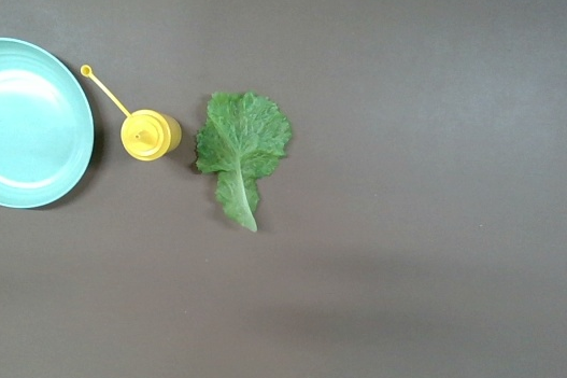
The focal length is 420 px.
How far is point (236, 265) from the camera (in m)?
0.58
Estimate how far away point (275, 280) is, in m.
0.59
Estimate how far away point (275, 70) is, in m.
0.51
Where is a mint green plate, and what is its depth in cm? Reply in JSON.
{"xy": [11, 123], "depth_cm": 52.1}
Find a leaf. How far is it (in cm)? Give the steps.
Pixel: (245, 134)
Opposite edges: (219, 200), (259, 96)
Size in pixels = √((259 − 219)² + (200 − 96)²) = 111 px
Real size ≈ 13.8 cm
Distance = focal length × real size ÷ size in pixels = 420 × 13.8 ÷ 111 = 52.2 cm
